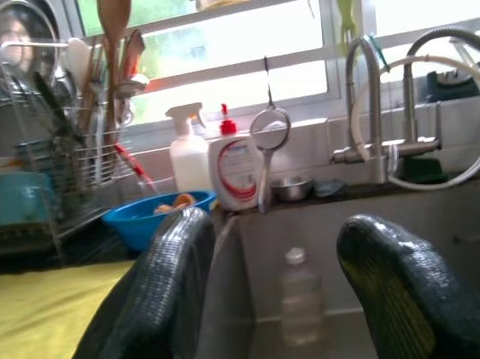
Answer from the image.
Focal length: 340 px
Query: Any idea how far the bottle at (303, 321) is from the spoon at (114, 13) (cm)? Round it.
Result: approx 57 centimeters
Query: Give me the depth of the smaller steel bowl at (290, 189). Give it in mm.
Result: Maybe 606 millimeters.
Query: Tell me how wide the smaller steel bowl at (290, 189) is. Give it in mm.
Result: About 70 millimeters across.
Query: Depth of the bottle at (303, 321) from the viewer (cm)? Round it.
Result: Roughly 58 centimeters from the viewpoint.
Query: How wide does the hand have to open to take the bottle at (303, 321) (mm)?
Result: About 72 millimeters.
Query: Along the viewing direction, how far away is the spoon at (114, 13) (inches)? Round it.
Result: Roughly 20 inches from the viewpoint.
